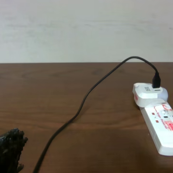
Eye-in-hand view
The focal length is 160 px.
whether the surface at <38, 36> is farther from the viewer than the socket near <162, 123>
Yes
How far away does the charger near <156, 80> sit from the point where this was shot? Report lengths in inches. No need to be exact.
Roughly 13 in
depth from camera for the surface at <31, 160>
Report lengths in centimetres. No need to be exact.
Roughly 27 cm
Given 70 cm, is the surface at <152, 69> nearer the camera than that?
Yes
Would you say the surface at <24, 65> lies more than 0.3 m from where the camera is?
Yes
